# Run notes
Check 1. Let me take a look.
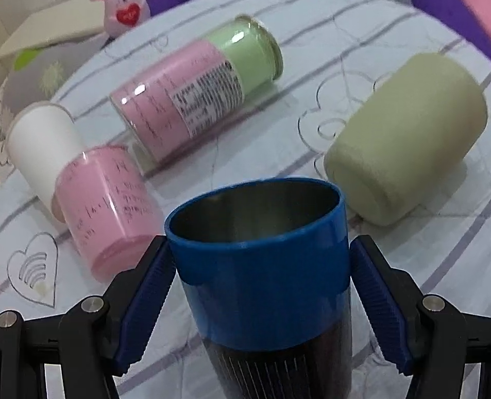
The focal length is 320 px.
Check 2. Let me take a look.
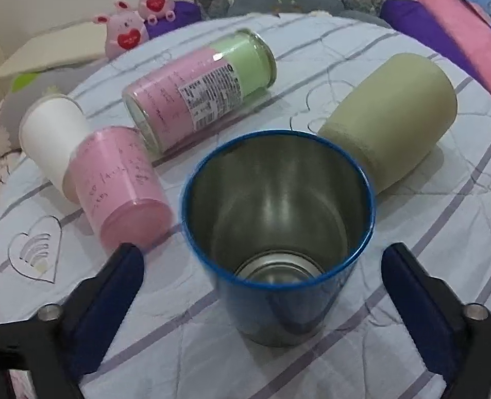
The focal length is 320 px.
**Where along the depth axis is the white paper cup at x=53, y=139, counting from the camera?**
It's 221 mm away.

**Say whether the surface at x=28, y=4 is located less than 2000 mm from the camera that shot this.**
Yep

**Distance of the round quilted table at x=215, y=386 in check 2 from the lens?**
161 mm or so.

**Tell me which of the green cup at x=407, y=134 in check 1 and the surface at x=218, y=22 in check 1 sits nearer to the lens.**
The closer one is the green cup at x=407, y=134 in check 1.

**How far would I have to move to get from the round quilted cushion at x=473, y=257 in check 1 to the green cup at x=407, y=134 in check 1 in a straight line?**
My estimate is 101 mm.

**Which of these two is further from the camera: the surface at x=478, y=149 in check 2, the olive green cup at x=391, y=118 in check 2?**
The surface at x=478, y=149 in check 2, by depth.

